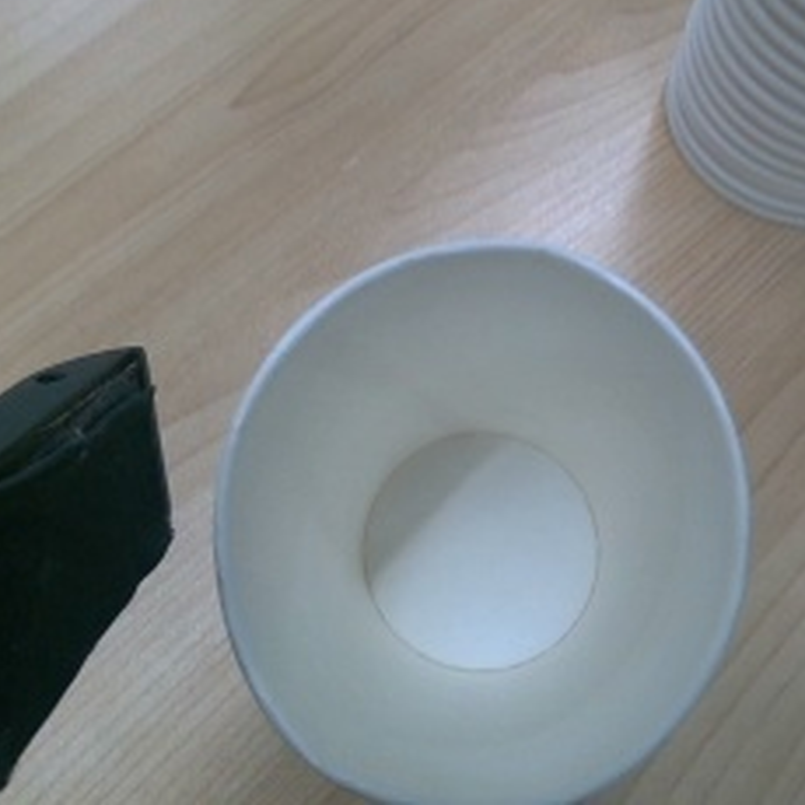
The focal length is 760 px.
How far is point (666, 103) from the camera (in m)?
0.206
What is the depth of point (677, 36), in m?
0.217
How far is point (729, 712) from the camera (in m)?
0.166
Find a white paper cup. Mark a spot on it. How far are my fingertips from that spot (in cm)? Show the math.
Where the fingertips would meet: pixel (557, 398), depth ≈ 11.2 cm
White paper cup: pixel (481, 481), depth ≈ 18.1 cm
Ahead = object depth − fingertip depth = 18.1 − 11.2 = 6.9 cm
Right of the fingertips ≈ -1.2 cm
Down from the fingertips ≈ 2.1 cm
Total distance = √(ahead² + right² + down²) = √(6.9² + (-1.2)² + 2.1²) = 7.3 cm
